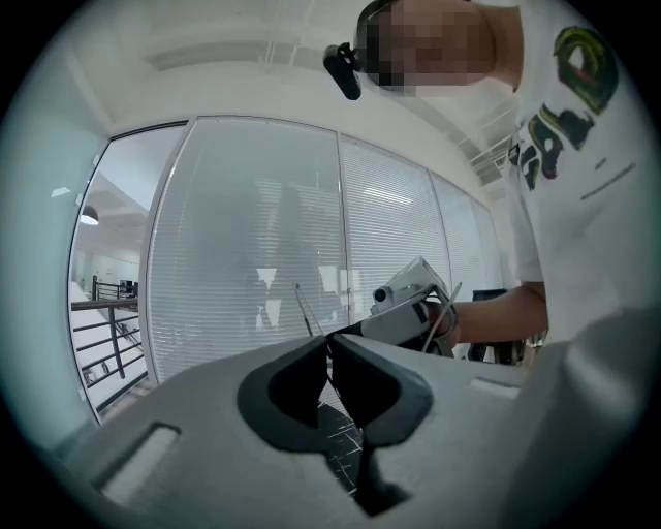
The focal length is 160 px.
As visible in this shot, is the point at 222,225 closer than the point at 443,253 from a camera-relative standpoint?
Yes

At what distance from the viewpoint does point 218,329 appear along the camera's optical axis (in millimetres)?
591

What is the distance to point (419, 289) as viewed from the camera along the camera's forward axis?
18.9cm

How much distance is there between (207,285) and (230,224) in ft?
1.011

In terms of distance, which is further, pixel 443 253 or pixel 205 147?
pixel 443 253

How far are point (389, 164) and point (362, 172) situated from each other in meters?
0.339

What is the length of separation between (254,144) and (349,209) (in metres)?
0.702

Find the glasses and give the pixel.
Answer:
(309, 328)

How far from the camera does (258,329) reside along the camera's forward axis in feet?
2.142

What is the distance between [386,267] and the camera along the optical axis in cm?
95.1

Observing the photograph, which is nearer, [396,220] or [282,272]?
[282,272]

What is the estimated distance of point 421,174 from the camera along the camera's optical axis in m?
1.276

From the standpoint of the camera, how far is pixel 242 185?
0.706 meters

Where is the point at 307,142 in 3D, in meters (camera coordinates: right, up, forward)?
(-0.149, 0.778, 0.866)

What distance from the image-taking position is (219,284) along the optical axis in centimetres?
62.2

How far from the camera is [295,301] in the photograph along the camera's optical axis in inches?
28.76

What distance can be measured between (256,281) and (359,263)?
0.555m

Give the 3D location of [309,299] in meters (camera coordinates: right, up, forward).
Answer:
(-0.103, -0.187, 0.754)
